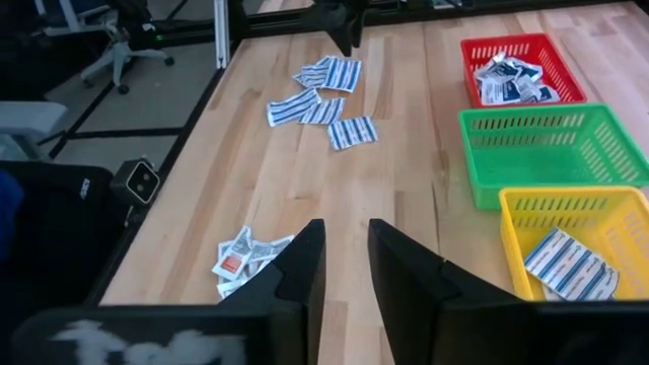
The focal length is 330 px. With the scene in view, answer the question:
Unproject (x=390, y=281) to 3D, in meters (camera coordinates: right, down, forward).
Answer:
(0.017, 0.025, 0.083)

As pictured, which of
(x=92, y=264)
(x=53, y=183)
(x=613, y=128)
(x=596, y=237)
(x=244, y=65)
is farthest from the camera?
(x=53, y=183)

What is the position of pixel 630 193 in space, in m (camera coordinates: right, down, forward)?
(0.265, 0.011, 0.282)

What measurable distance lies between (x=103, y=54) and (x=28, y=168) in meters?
2.028

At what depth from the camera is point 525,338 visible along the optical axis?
3.8cm

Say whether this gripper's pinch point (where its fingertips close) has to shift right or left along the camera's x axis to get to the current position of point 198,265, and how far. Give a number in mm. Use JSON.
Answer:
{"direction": "left", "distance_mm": 150}

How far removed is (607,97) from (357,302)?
426mm

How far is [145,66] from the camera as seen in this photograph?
8.339 ft

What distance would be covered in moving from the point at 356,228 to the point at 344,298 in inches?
3.11

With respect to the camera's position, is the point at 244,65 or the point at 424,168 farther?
the point at 244,65

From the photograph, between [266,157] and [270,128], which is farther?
[270,128]

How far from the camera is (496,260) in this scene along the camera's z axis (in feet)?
1.052

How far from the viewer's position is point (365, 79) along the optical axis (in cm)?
54.4

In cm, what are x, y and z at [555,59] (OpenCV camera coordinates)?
(29.7, -15.5, 41.8)

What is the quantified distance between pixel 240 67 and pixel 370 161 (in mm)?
355

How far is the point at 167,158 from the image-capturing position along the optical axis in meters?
0.495

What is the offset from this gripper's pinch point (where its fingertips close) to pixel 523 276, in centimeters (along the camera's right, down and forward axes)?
(14.6, 5.5, 14.6)

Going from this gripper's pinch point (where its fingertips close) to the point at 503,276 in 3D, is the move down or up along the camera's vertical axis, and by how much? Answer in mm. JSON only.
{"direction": "down", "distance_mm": 71}

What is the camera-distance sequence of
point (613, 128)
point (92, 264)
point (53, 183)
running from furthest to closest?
point (53, 183)
point (92, 264)
point (613, 128)

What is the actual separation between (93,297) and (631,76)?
2.408 ft

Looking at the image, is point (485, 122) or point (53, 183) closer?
point (485, 122)

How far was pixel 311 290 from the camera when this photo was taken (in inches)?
2.55

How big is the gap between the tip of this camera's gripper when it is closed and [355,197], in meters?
0.288

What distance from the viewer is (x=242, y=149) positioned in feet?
1.577

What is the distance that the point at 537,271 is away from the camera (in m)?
0.295

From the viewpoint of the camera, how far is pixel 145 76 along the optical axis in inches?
96.27

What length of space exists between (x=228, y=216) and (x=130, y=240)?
12.6 cm
